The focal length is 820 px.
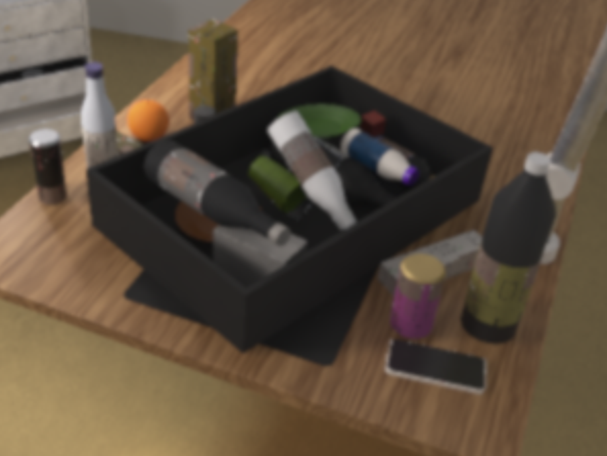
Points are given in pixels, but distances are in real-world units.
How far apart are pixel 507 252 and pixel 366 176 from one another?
38.0cm

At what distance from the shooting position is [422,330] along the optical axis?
1251 mm

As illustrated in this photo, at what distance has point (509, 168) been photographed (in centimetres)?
166.0

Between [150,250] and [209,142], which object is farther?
[209,142]

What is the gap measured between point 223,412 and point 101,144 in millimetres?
1061

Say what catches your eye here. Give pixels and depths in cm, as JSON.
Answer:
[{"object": "bottle", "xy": [209, 191], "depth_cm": 126.8}, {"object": "can", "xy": [417, 295], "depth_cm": 120.6}, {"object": "box", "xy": [213, 66], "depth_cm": 160.2}, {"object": "cup", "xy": [278, 185], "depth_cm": 140.8}]

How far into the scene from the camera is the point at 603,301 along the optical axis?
276.4 cm

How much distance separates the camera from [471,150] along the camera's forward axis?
1516mm

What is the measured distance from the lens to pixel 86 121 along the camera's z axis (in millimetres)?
1433

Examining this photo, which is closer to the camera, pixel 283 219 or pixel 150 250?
pixel 150 250

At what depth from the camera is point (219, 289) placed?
1183 mm

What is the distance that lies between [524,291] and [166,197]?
2.157ft

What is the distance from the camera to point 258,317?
119.2cm

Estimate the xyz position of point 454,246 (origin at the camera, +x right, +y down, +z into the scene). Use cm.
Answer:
(25.3, 3.1, 139.1)

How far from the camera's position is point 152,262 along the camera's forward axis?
130.6 cm

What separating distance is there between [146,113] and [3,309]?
1.213 meters

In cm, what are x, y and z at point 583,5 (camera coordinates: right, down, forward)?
(78.1, -62.4, 234.5)
